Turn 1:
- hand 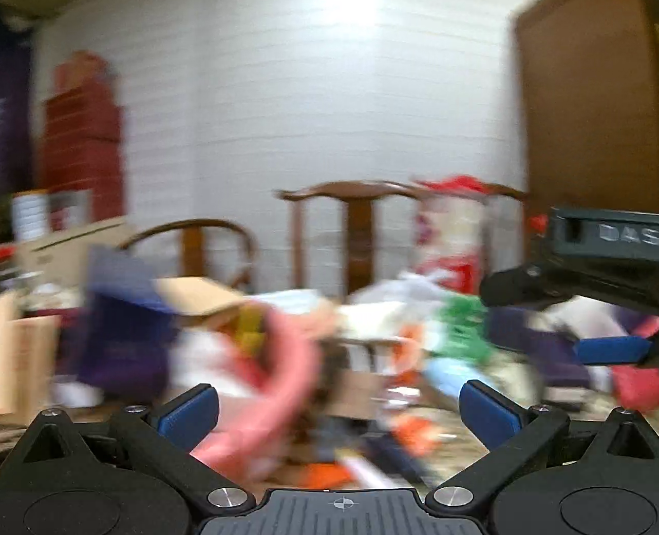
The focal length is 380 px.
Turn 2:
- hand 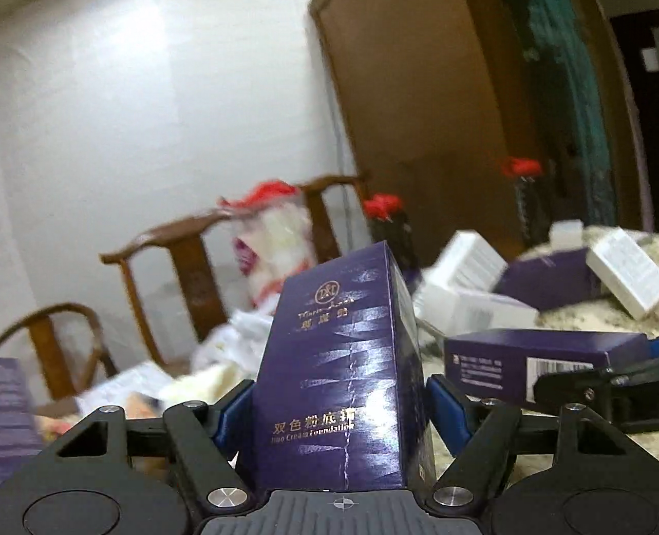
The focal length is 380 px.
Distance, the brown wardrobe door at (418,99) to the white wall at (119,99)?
Approximately 1.04 metres
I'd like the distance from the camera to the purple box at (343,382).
Approximately 0.12 metres
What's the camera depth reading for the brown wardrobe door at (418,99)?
Approximately 1.09 metres
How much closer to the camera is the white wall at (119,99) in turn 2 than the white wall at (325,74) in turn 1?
0.23 metres
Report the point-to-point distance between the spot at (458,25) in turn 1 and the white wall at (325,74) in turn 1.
Approximately 0.63 metres
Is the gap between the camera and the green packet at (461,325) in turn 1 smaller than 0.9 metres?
Yes
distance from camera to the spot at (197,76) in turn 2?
Approximately 1.26 metres
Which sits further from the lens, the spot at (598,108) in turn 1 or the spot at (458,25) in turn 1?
The spot at (458,25) in turn 1
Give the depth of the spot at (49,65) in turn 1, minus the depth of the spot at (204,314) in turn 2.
0.33 metres
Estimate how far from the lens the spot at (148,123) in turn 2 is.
Approximately 1.21 metres
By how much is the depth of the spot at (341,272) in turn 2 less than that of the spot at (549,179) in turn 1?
1.13 metres
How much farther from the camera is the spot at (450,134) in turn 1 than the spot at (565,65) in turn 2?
0.50 metres
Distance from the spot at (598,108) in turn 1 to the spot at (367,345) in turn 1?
Approximately 1.12 metres
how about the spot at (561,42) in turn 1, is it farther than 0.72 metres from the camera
Yes
